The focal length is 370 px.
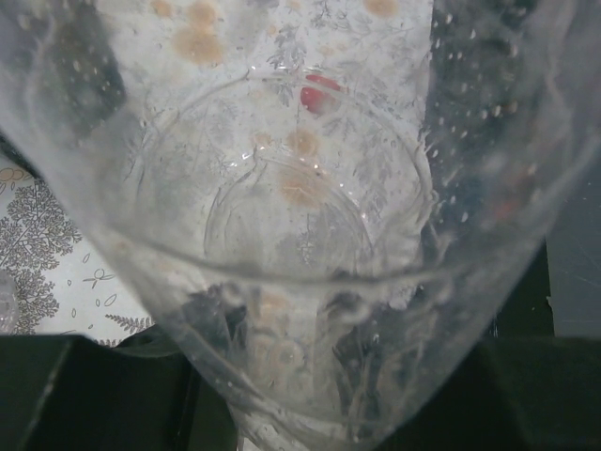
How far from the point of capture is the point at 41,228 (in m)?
0.26

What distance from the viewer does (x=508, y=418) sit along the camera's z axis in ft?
0.11

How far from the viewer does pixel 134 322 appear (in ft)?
0.81

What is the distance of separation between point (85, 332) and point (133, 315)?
31 mm

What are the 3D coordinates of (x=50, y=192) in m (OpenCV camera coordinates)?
(-0.180, -0.027, 0.270)

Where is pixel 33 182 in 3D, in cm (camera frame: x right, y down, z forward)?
(-19.3, -3.4, 27.0)

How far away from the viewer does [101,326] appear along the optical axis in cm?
24.4

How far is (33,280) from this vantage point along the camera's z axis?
0.25m

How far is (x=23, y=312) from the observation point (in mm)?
238

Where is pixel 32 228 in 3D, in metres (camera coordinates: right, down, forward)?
(-0.185, 0.000, 0.258)

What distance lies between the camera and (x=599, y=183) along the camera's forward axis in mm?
382

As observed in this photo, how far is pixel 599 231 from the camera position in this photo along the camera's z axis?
357 millimetres

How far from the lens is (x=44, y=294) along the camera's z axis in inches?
9.63
